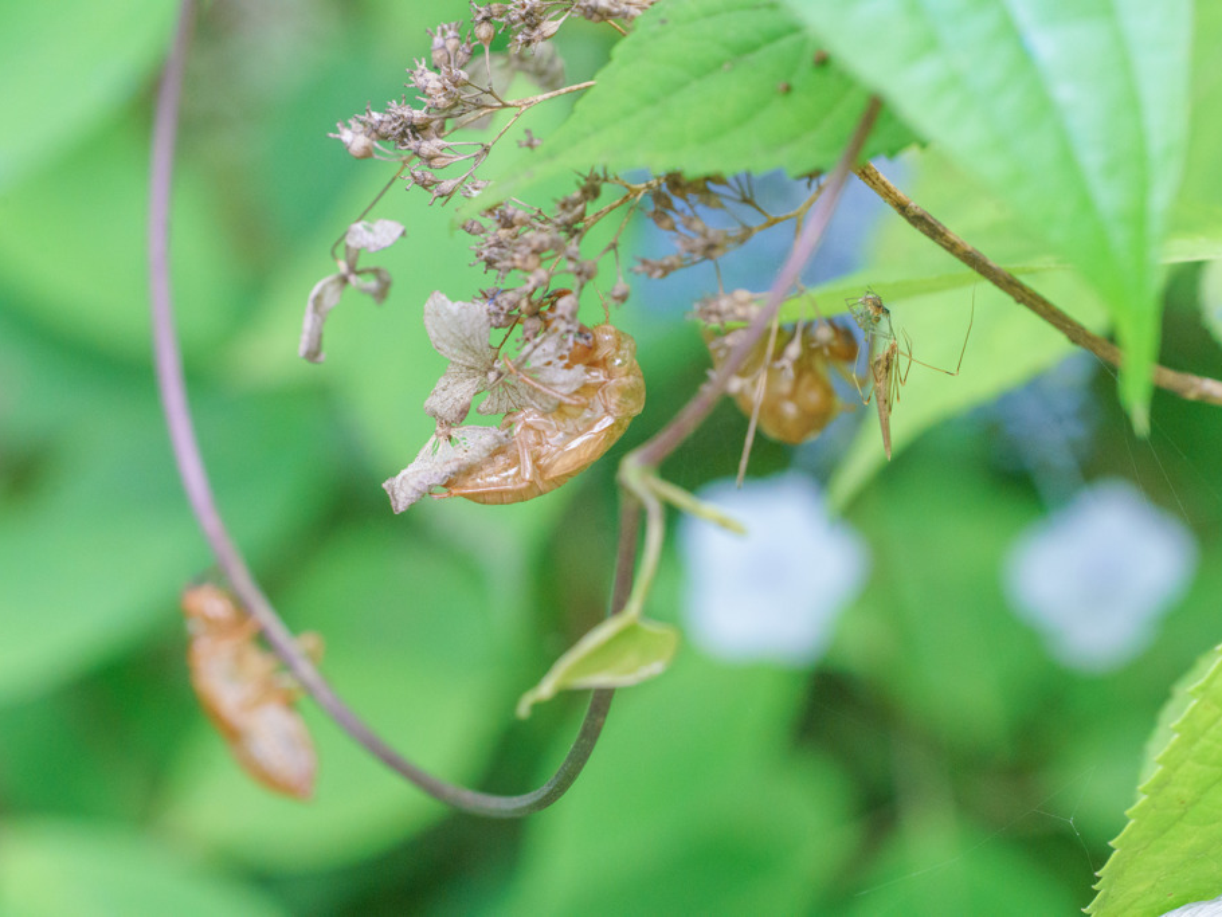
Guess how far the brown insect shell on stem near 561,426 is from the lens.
The camera is 15.2 centimetres from the brown insect shell on stem near 561,426.

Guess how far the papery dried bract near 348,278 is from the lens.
The camera is 15.5 centimetres from the papery dried bract near 348,278.

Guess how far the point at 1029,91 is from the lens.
The camera is 12.0 centimetres from the point at 1029,91.

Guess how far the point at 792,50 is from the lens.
The camera is 13.8 centimetres from the point at 792,50.

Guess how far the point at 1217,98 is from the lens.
The camera is 18.6 centimetres from the point at 1217,98.

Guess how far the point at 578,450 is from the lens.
The camera is 15.2 centimetres from the point at 578,450.

